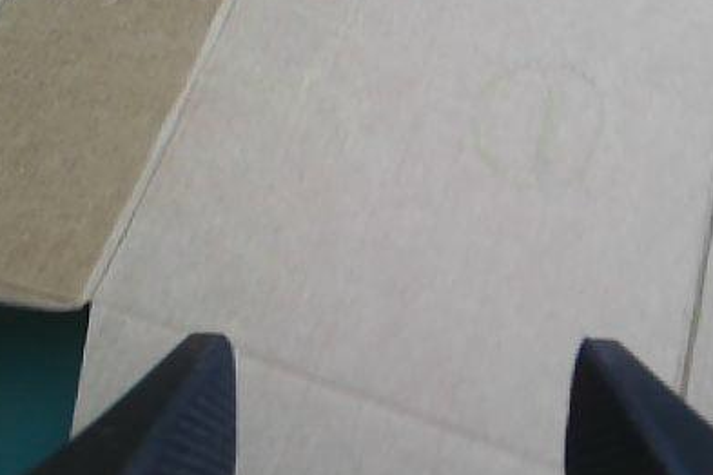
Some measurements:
Sideways, where's the brown board box at x=4, y=205 compared to the fingertips in centimeters? Tell me briefly.
About 13 cm left.

Does the TCP fall short of the brown board box at x=4, y=205 after 11 cm along its heading?
yes

